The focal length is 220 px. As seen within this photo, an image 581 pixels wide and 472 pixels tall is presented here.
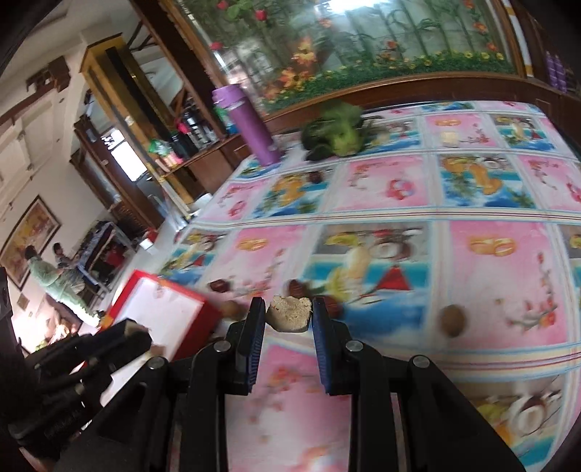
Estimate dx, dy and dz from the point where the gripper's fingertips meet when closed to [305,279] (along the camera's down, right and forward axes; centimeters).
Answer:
(-0.2, 1.6, 9.3)

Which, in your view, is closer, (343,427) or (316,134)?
(343,427)

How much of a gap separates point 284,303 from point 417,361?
7.7cm

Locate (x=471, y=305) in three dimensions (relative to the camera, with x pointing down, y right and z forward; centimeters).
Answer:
(4.5, 13.9, 12.3)

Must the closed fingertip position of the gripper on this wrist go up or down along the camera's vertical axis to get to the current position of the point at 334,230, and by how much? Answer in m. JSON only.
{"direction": "up", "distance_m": 0.053}

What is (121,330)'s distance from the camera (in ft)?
0.416

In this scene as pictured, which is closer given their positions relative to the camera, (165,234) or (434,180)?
(434,180)

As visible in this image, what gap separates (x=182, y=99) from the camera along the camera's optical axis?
1530 millimetres

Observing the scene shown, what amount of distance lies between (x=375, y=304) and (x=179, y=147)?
179.0 cm

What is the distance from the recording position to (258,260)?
0.910 ft

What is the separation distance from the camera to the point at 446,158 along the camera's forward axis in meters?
0.241

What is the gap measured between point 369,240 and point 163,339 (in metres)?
0.272

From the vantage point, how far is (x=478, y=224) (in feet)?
0.522

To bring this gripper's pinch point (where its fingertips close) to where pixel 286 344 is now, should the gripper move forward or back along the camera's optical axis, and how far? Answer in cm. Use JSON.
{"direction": "forward", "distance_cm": 5.1}

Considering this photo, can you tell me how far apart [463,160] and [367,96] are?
37.92 inches

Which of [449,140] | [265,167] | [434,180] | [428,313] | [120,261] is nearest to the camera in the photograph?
[428,313]

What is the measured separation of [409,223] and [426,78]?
1.082 meters

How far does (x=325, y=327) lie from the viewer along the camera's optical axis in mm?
93

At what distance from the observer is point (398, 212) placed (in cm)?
22.2

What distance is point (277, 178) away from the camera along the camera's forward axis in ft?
1.395

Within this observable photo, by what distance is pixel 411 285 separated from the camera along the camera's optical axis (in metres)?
0.163

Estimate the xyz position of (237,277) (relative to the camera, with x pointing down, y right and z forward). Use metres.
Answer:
(0.041, -0.064, 0.275)

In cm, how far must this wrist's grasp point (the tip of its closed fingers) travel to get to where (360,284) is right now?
8.7

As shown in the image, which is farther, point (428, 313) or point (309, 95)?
point (309, 95)

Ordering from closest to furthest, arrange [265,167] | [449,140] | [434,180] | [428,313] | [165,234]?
[428,313] → [434,180] → [449,140] → [265,167] → [165,234]

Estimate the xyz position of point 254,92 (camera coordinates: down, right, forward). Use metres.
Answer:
(-0.989, -0.218, 1.197)
